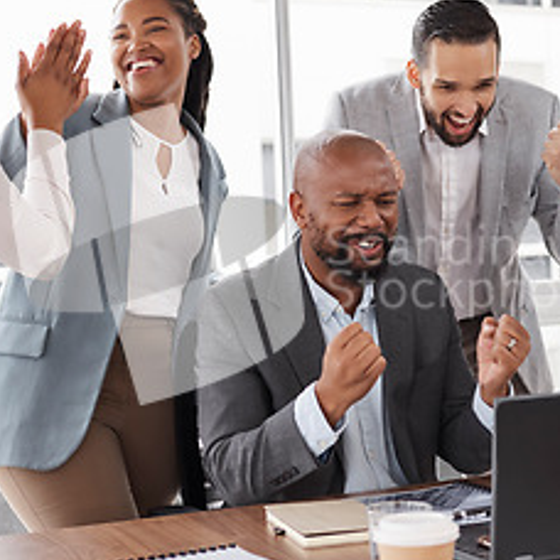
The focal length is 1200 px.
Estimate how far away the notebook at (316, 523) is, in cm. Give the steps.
Endpoints: (267, 529), (368, 519)
Physical span ~ 12.8 cm
Apparent span = sqrt((368 - 267)**2 + (529 - 519)**2) = 101 px
Distance from the camera = focal length * physical span / apparent span = 1200 * 12.8 / 101 = 152.1 cm
